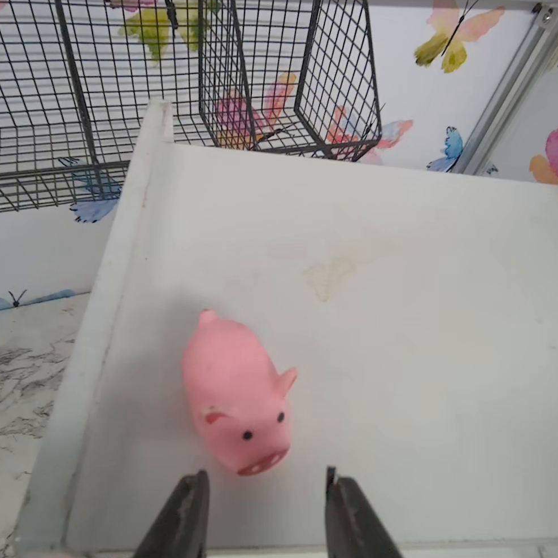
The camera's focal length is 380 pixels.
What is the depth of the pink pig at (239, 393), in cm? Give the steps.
Physical size ≈ 3.0 cm
Endpoints: (187, 388), (286, 398)
Apparent size = √((286 − 187)² + (398 − 388)²) = 100 px
Distance = focal length × physical size ÷ apparent size = 380 × 3.0 ÷ 100 = 11.4 cm
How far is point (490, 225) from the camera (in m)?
0.222
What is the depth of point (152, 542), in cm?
6.9
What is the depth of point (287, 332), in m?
0.156
